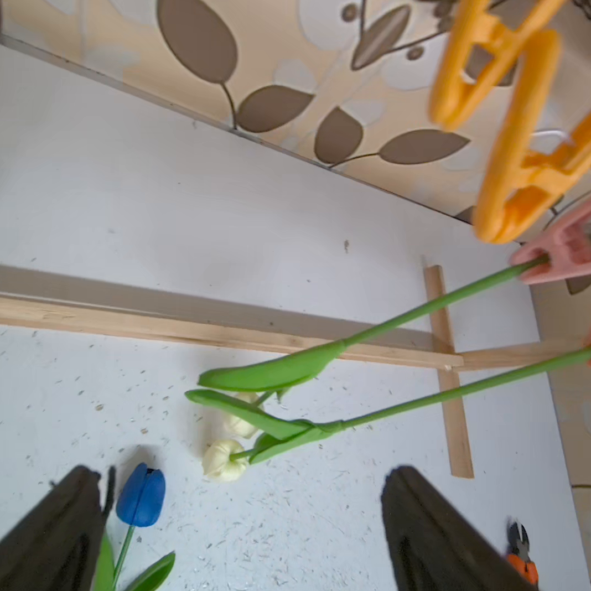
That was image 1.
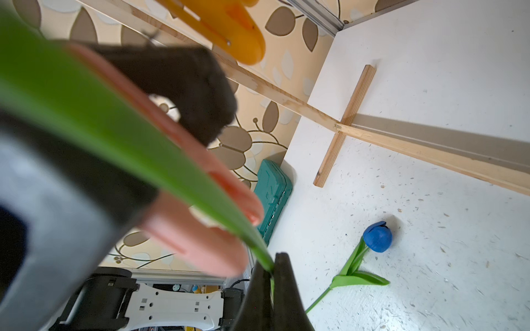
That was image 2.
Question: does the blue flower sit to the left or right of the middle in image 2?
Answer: Right

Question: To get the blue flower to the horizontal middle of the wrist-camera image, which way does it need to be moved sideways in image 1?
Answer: Right

